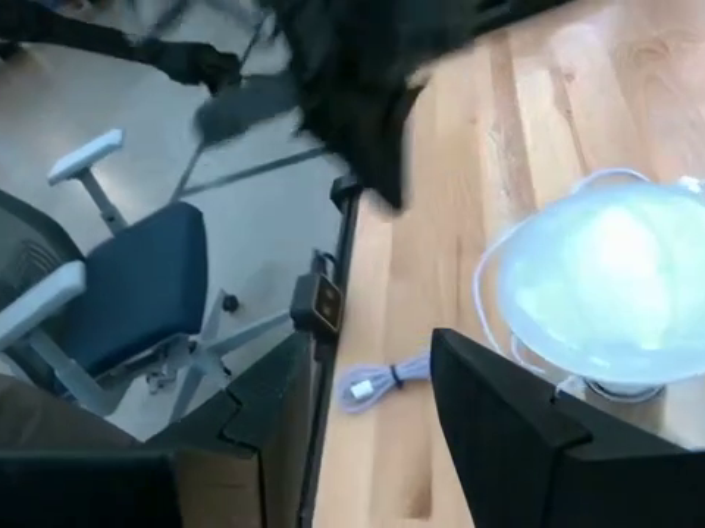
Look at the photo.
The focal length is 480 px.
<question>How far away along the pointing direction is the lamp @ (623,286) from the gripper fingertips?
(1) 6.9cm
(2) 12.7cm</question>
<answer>1</answer>
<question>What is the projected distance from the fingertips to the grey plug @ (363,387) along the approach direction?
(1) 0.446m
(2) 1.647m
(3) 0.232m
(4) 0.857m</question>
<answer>3</answer>
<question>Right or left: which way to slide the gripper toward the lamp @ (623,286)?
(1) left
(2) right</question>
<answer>2</answer>
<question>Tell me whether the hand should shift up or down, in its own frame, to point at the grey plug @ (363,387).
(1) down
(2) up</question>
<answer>1</answer>
